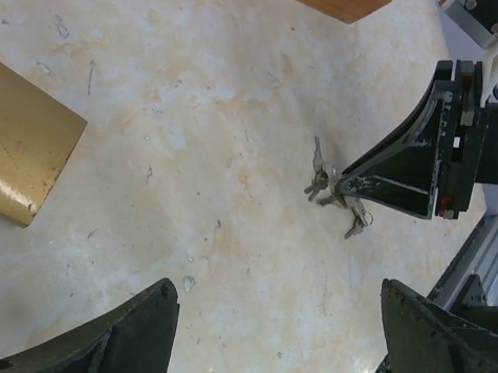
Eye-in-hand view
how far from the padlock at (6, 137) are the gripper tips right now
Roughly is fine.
~5 inches
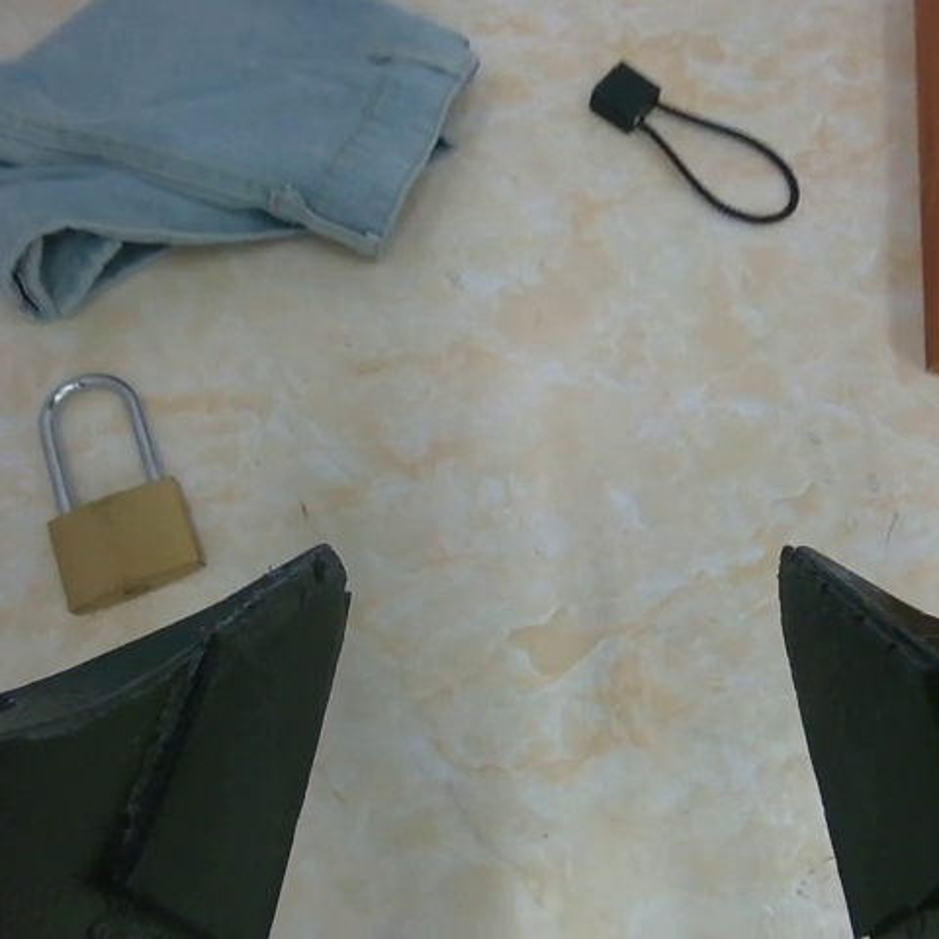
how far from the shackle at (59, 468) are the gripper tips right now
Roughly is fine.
~12 inches
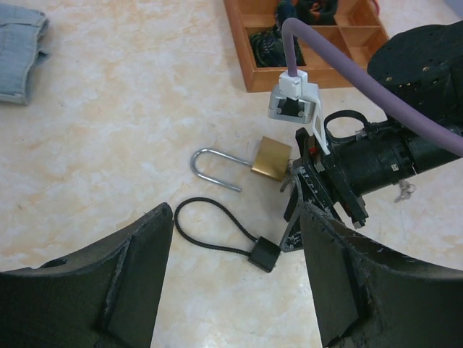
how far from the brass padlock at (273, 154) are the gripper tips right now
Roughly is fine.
~10 inches
